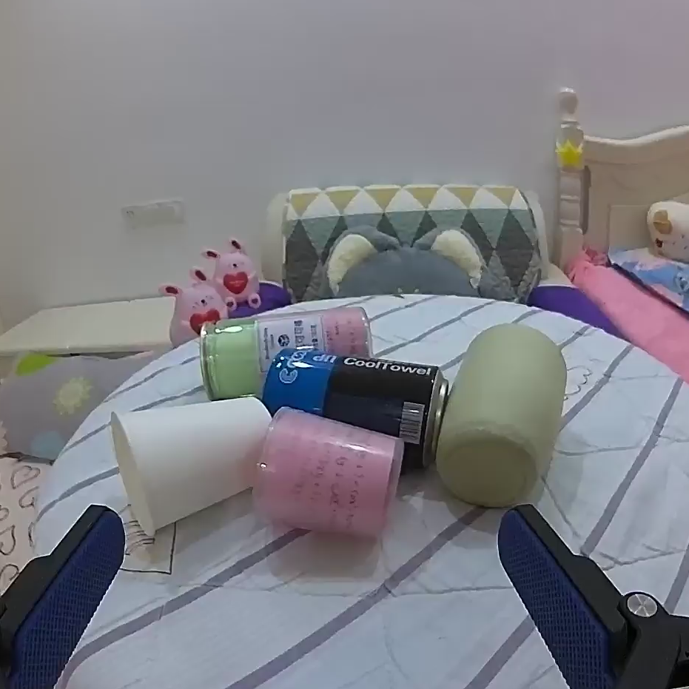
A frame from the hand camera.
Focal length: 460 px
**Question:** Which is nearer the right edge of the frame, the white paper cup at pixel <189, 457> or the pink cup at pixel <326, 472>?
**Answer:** The pink cup

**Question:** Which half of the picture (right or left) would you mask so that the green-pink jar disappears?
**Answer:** Left

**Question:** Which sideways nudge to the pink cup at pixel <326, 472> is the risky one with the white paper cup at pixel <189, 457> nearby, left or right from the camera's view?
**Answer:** Left

